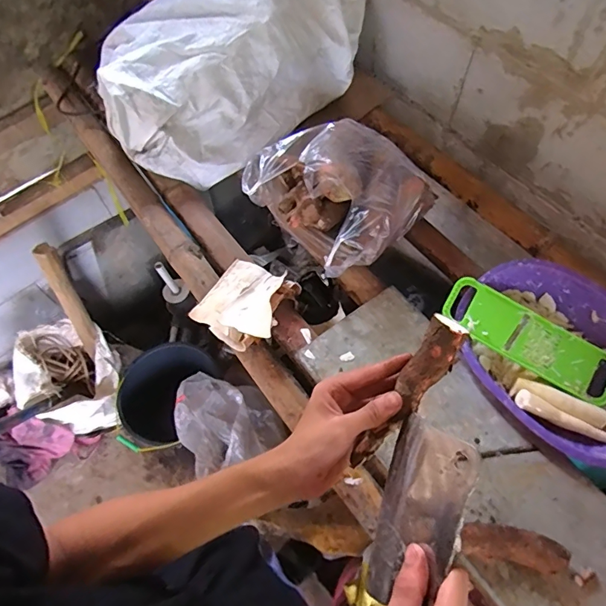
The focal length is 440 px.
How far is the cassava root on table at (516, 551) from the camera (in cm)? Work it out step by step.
Edges: (461, 535), (570, 560)
Physical span ≈ 13.5 cm
Apparent span = sqrt((570 - 461)^2 + (560 - 535)^2) = 112 px
Distance = focal length * physical span / apparent span = 440 * 13.5 / 112 = 53.0 cm
